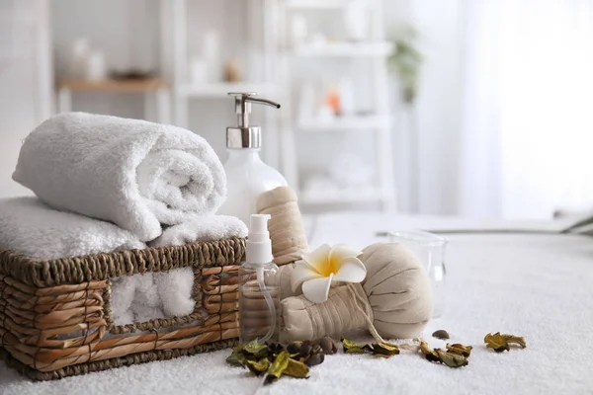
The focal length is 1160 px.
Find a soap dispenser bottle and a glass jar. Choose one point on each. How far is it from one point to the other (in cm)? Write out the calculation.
Soap dispenser bottle: at (246, 161), depth: about 122.5 cm
Glass jar: at (428, 260), depth: about 126.3 cm
Gap in the image plane: about 22.3 cm
Depth gap = 126.3 - 122.5 = 3.8 cm
Total distance = sqrt(gap in the image plane^2 + depth gap^2) = sqrt(22.3^2 + 3.8^2) = 22.6 cm
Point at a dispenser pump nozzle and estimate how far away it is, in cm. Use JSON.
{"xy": [243, 125], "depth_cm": 121.9}
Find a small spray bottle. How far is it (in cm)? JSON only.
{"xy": [258, 285], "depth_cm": 110.7}
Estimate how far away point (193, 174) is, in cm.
112.0
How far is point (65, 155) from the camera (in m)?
1.13
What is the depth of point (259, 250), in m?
1.09
